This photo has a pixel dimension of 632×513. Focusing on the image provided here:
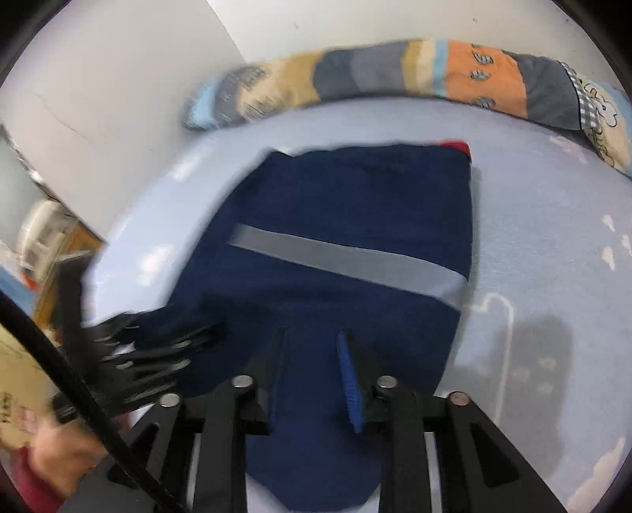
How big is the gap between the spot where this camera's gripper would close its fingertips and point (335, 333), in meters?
0.035

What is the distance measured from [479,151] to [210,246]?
14.32 inches

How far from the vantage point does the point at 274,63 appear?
1.592 feet

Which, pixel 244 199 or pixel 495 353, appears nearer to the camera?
pixel 495 353

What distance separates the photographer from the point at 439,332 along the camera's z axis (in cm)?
14.0

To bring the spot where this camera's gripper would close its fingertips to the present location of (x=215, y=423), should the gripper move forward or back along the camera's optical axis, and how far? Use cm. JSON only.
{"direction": "back", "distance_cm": 7.3}

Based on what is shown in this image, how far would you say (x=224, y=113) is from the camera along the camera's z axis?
0.602 metres

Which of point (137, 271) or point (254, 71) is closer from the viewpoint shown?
point (137, 271)

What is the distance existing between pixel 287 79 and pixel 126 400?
66.7cm

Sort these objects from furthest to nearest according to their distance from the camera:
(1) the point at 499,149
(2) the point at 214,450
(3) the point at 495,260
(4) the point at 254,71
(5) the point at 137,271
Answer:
1. (4) the point at 254,71
2. (5) the point at 137,271
3. (1) the point at 499,149
4. (3) the point at 495,260
5. (2) the point at 214,450

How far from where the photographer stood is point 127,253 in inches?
17.43

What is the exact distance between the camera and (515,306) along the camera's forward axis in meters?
0.141

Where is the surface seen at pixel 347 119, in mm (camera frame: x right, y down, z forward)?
(68, -297, 409)

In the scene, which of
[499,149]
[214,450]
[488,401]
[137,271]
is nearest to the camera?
[214,450]

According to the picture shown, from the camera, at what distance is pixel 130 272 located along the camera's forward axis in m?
0.387

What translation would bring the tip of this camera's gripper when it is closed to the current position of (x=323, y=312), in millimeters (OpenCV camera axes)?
(6, -7, 43)

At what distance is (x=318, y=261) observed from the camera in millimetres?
192

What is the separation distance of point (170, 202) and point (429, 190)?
0.535m

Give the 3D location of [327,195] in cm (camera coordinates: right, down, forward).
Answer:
(1.3, -6.8, 21.3)

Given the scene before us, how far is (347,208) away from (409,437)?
180 millimetres

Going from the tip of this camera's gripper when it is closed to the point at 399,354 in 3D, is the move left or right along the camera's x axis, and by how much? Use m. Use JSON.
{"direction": "right", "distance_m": 0.052}

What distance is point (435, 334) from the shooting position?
13.9cm

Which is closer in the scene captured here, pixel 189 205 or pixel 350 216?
pixel 350 216

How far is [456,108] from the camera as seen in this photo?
328 millimetres

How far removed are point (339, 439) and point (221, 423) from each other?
0.320 ft

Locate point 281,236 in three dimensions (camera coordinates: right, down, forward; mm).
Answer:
(-28, -31, 213)

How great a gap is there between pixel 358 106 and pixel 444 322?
19.14 inches
